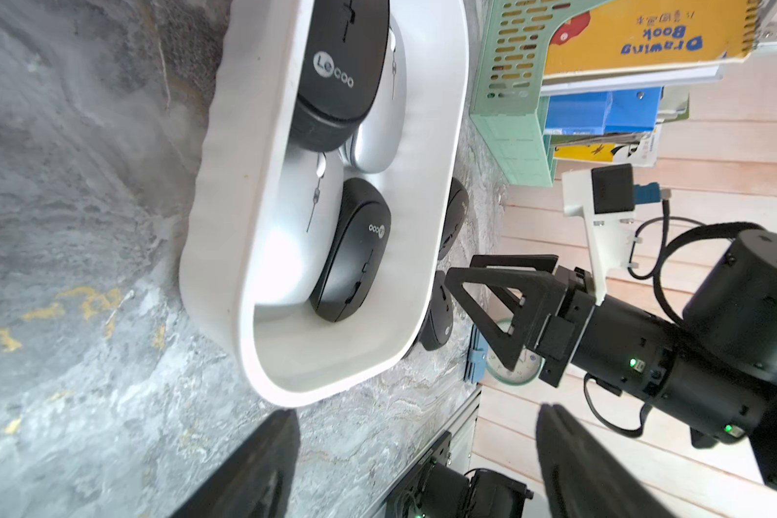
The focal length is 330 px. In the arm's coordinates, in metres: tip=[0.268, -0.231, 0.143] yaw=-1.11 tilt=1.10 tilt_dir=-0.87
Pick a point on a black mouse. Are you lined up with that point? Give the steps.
Black mouse: pixel (362, 230)
Where the gripper would land, going straight down: (172, 314)
Offset right in the picture ≈ 0.100 m
Offset up in the picture ≈ 0.020 m
Picture right, in the arm's axes = (cos(yaw), sin(yaw)) = (cos(-1.11), sin(-1.11)) = (0.445, -0.896)
Picture up, in the arm's axes = (-sin(yaw), cos(yaw)) = (0.896, 0.445)
Move = offset right · picture right + offset up · picture up = 0.100 · (0.445, -0.896) + 0.020 · (0.896, 0.445) = (0.062, -0.081) m
New position = tip + move = (0.268, -0.231) + (0.062, -0.081) = (0.330, -0.312) m
Length of the move = √(0.062² + (-0.081)²) = 0.102 m
Lined up (within 0.02 m)? 0.102 ≥ 0.02, so no
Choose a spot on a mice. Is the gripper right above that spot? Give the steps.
Mice: pixel (368, 150)
Where the gripper would land, going straight down: (172, 314)
Offset right in the picture ≈ 0.121 m
Offset up in the picture ≈ 0.067 m
Picture right, in the arm's axes = (cos(yaw), sin(yaw)) = (cos(-1.11), sin(-1.11)) = (0.445, -0.896)
Picture up, in the arm's axes = (-sin(yaw), cos(yaw)) = (0.896, 0.445)
Move = offset right · picture right + offset up · picture up = 0.121 · (0.445, -0.896) + 0.067 · (0.896, 0.445) = (0.114, -0.079) m
New position = tip + move = (0.268, -0.231) + (0.114, -0.079) = (0.382, -0.310) m
Length of the move = √(0.114² + (-0.079)²) = 0.139 m
Lined up (within 0.02 m)? 0.139 ≥ 0.02, so no
